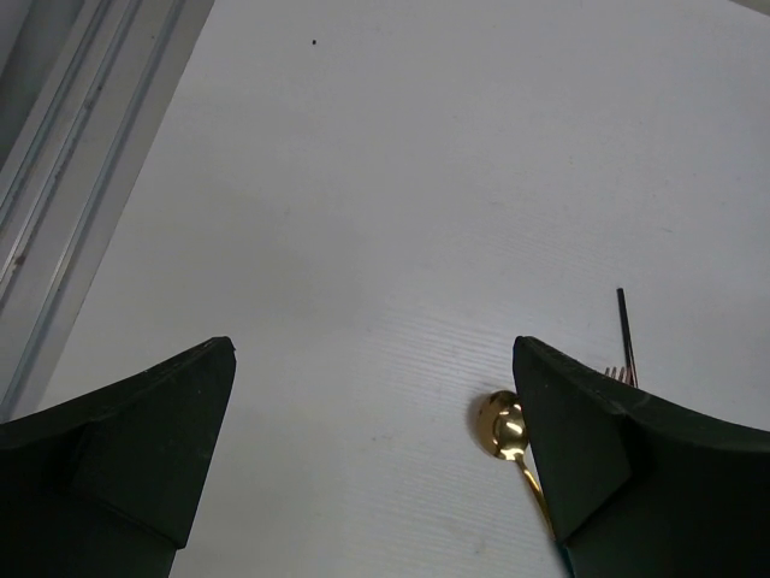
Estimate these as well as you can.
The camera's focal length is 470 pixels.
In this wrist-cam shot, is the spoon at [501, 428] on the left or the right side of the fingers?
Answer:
right
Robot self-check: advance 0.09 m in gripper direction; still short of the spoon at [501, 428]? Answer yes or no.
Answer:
No.
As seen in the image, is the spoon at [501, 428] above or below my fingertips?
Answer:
Below.
